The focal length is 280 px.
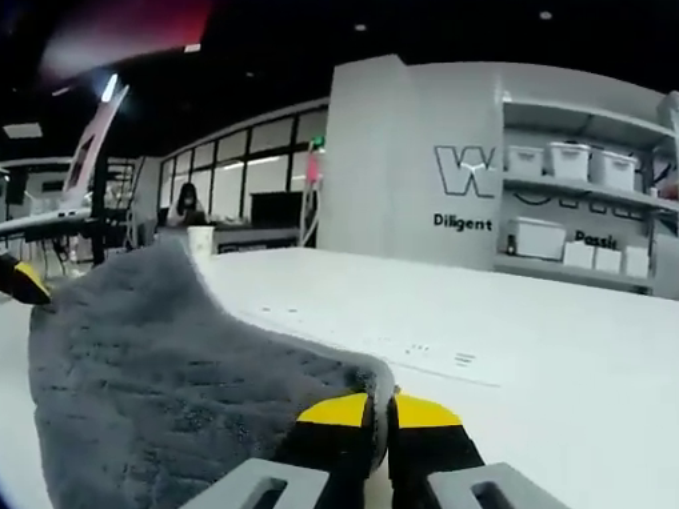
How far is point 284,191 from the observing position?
12.880 feet

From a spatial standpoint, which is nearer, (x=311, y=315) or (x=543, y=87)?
(x=311, y=315)

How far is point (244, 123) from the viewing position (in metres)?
4.268

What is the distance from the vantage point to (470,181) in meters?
2.244

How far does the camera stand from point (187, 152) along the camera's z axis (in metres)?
5.340

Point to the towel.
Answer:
(158,389)

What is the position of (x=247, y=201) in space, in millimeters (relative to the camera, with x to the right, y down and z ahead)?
(-1504, -855, 4365)

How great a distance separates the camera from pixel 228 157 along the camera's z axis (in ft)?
15.054

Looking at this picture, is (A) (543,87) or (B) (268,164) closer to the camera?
(A) (543,87)

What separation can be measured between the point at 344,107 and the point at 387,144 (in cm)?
65.7

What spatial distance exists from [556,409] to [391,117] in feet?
9.134

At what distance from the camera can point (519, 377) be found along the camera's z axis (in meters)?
0.180

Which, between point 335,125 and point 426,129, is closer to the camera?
point 426,129

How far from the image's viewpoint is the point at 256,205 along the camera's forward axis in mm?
3886

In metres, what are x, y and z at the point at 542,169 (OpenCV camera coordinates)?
(1.409, -0.627, 1.554)

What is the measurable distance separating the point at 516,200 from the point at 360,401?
2.482 meters

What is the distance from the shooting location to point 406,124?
246.3 centimetres

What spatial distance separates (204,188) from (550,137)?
547.7cm
